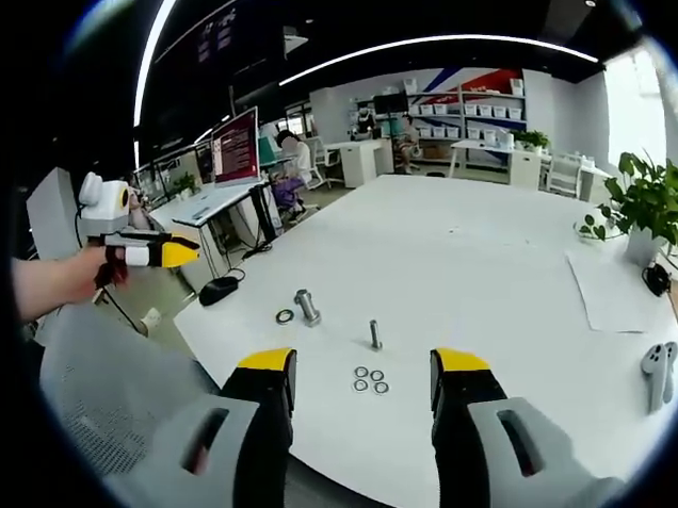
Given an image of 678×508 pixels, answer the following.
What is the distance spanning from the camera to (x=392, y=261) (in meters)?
0.48

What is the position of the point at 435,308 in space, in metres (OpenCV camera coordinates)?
(0.160, 0.092, 0.343)

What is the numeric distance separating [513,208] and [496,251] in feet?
1.10

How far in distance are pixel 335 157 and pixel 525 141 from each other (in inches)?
135.20

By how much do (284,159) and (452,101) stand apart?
4.54 meters

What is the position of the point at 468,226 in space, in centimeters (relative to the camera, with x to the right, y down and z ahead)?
(36.0, -7.8, 54.9)

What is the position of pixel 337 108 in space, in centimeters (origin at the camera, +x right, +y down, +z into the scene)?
(-11.0, -398.5, 520.5)

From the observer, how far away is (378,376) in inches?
10.41

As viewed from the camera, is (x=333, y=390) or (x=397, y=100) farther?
(x=397, y=100)

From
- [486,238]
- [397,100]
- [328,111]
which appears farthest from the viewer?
[328,111]

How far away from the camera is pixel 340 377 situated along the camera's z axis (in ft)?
0.90

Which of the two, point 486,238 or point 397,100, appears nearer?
point 486,238

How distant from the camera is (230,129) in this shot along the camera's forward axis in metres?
0.67

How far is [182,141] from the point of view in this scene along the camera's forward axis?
14.406 ft

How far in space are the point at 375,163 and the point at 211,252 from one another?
324.0 centimetres

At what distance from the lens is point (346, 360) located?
29.7 centimetres

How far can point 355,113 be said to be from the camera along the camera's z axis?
16.498 feet

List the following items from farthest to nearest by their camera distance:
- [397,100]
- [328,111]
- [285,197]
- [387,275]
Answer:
[328,111] > [397,100] > [285,197] > [387,275]

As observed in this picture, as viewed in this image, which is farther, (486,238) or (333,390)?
(486,238)

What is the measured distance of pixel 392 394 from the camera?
0.24 metres

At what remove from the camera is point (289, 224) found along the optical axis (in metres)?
2.67

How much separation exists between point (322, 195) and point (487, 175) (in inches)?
132.44

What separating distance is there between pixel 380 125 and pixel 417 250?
15.937 feet
